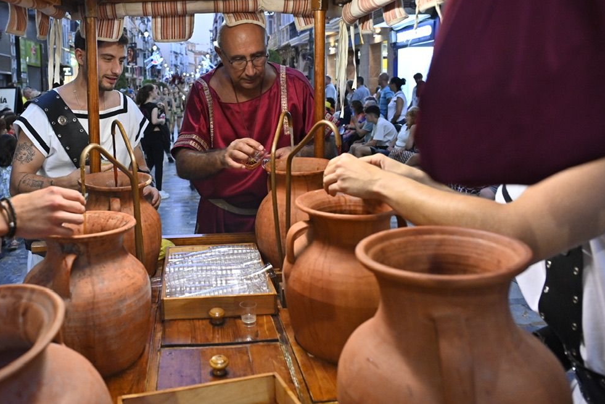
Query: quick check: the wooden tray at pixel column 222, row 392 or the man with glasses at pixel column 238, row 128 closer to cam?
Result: That would be the wooden tray.
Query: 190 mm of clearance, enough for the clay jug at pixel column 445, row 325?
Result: No
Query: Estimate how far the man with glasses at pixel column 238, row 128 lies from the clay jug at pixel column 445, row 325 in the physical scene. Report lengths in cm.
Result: Around 138.5 cm.
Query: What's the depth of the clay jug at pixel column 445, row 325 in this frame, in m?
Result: Looks like 0.845 m.
